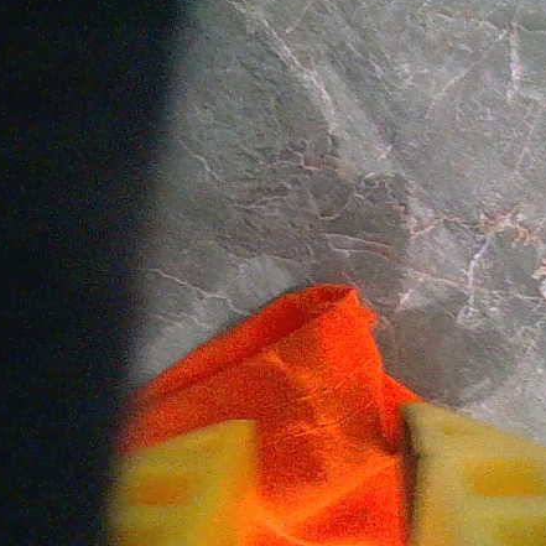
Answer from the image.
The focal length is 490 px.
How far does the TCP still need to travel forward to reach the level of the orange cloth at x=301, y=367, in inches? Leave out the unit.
0.4
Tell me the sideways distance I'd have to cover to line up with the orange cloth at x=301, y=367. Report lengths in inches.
left by 0.2
